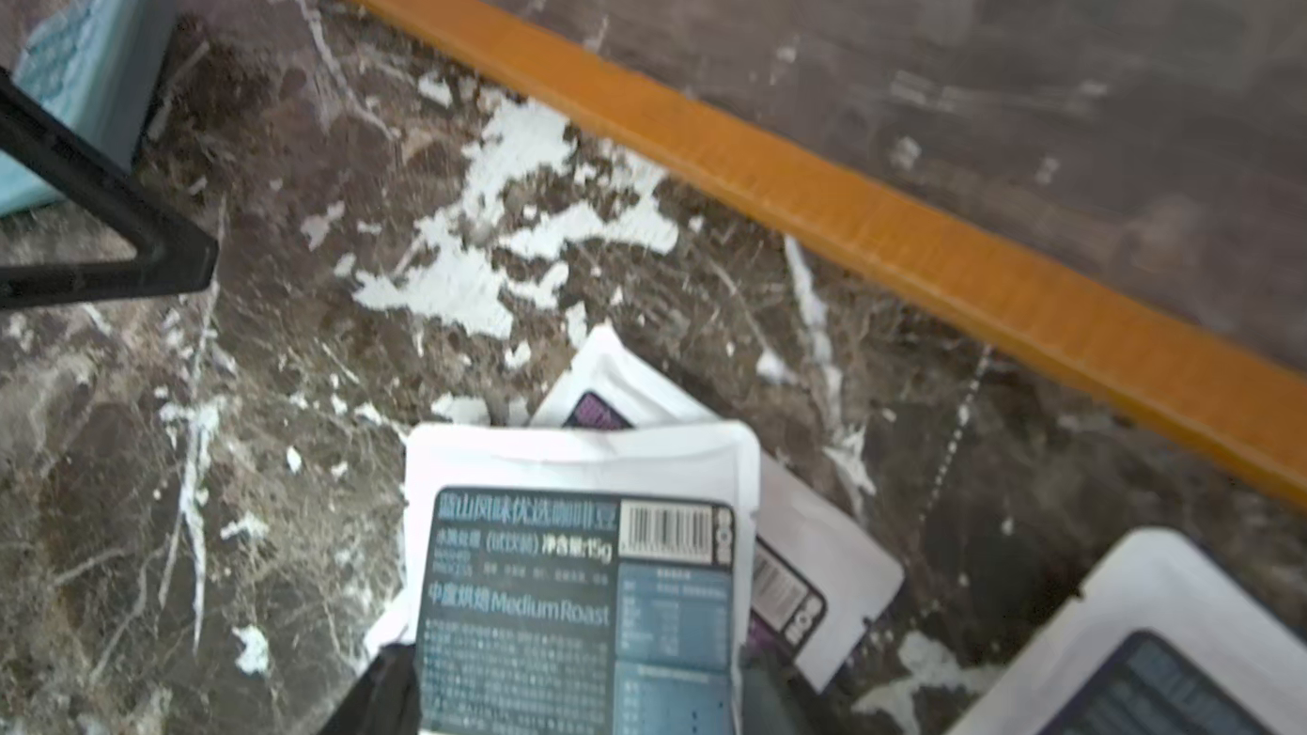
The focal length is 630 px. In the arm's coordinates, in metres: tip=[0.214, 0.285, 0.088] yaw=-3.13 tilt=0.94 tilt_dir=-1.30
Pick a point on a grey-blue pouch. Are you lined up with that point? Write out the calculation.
Grey-blue pouch: at (576, 555)
Spot straight below the gripper: (656, 665)
Gap right in the image ≈ -0.019 m
Gap up in the image ≈ 0.022 m
Image right, in the arm's axes = (cos(yaw), sin(yaw)) = (cos(-3.13), sin(-3.13)) = (-1.000, -0.012)
Image up, in the arm's axes = (-sin(yaw), cos(yaw)) = (0.012, -1.000)
Move = gap right · image right + gap up · image up = -0.019 · (-1.000, -0.012) + 0.022 · (0.012, -1.000) = (0.019, -0.022) m
New position = tip + move = (0.214, 0.285) + (0.019, -0.022) = (0.233, 0.263) m
Length of the move = √(0.019² + (-0.022)²) = 0.029 m
Lined up (within 0.02 m)? 0.029 ≥ 0.02, so no
